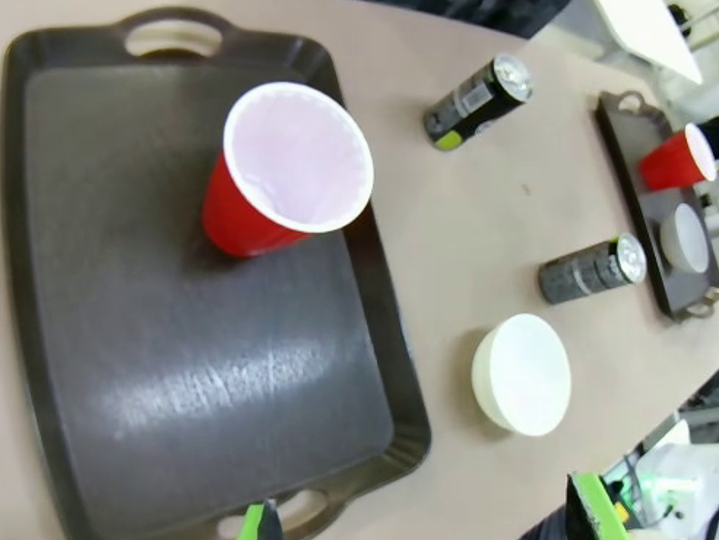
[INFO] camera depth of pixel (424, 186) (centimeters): 53.9
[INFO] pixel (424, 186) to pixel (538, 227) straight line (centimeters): 17.6
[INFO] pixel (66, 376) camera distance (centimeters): 30.6
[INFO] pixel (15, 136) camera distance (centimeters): 31.5
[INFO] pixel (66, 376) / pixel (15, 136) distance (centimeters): 17.3
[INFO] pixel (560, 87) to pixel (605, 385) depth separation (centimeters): 13.5
